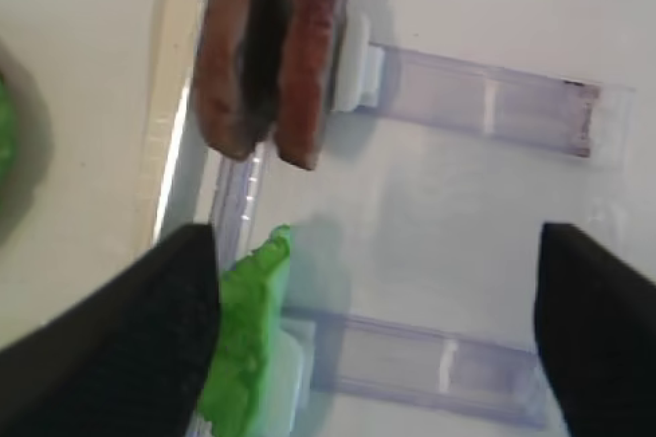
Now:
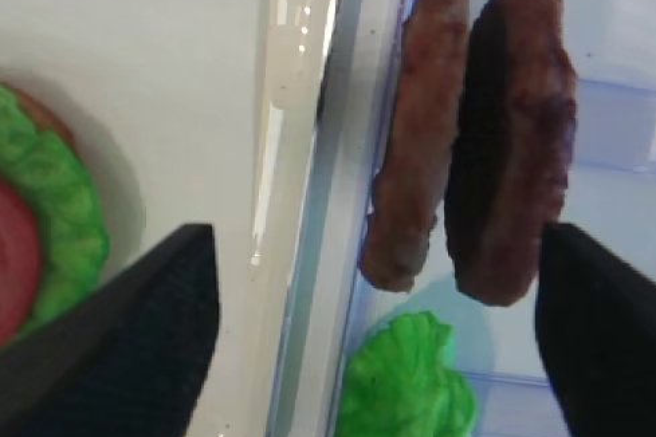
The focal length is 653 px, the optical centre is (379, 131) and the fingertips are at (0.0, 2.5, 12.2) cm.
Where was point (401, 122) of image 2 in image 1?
out of view
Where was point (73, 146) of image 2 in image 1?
[1, 80]
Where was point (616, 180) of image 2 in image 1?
[427, 132]
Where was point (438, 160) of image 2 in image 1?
[239, 4]
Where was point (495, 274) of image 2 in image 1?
[288, 111]
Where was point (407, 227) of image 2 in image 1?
[217, 59]
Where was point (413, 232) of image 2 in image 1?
[222, 62]
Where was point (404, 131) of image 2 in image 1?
out of view
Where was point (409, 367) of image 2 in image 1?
[262, 293]
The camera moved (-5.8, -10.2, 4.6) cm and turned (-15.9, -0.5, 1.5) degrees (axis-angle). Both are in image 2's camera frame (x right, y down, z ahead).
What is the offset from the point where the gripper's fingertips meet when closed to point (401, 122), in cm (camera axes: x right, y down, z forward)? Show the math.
Same point in image 1: out of view, so can't triangulate
Depth ~ 15.0 cm
Right of the camera = (x - centre x) * depth / focal length = (401 - 379) * 15.0 / 653 = 0.5 cm
Down from the camera = (y - centre y) * depth / focal length = (122 - 131) * 15.0 / 653 = -0.2 cm
From the fingertips = (right, down, depth) - fingertips = (0.5, -0.2, 15.0) - (0.0, 2.5, 12.2) = (0.5, -2.7, 2.8) cm
Between the fingers? no
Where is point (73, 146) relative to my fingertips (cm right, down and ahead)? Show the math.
Same point in image 1: (1, 80)
Lens distortion: small
Corrected for the turn = (1, 80) rotated by (15.9, 0.5, -1.5) degrees = (-18, -100)
Shift in y = -100 - 146 = -246 px
Pixels from centre = -100 - 131 = -231 px
Depth = (focal length * move down - pixels from centre * move ahead) / shift = (653 * (-10.2) - (-231) * 4.6) / (-246) = (-6660.6 - (-1062.6)) / (-246) = -5598 / (-246) = 22.8 cm
Right of the camera = (x - centre x) * depth / focal length = (73 - 379) * 22.8 / 653 = -10.7 cm
Down from the camera = (y - centre y) * depth / focal length = (146 - 131) * 22.8 / 653 = 0.5 cm
From the fingertips = (right, down, depth) - fingertips = (-10.7, 0.5, 22.8) - (0.0, 2.5, 12.2) = (-10.7, -2.0, 10.6) cm
Between the fingers? no
